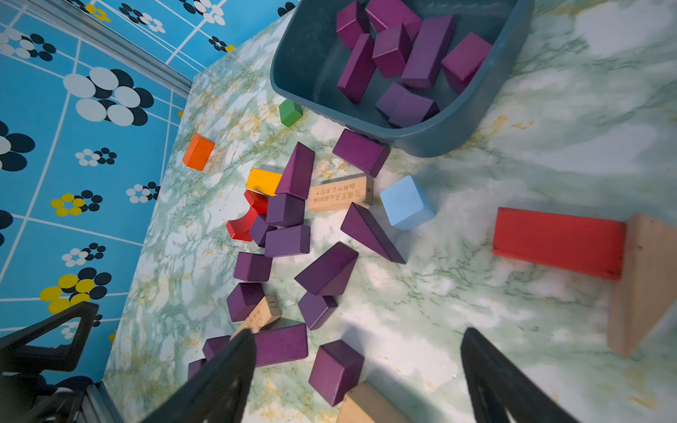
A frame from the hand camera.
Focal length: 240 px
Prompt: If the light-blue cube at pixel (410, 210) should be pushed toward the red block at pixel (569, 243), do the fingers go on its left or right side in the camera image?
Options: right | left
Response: left

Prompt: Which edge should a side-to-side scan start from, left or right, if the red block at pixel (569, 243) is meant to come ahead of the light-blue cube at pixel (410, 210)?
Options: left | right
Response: right

